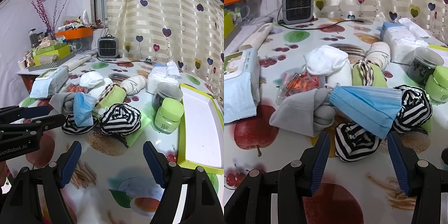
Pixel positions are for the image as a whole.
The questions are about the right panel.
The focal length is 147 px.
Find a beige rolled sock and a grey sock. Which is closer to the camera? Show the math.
Beige rolled sock: pixel (379, 53), depth ≈ 27.4 cm
Grey sock: pixel (301, 112), depth ≈ 16.2 cm
Comparison: 16.2 < 27.4
Closer to the camera: grey sock
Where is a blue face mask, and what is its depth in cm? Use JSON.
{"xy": [367, 106], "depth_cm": 15.8}
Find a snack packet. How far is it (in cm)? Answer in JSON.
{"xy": [297, 83], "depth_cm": 21.0}
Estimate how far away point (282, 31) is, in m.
0.412
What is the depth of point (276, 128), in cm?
18.2
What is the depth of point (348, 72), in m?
0.256
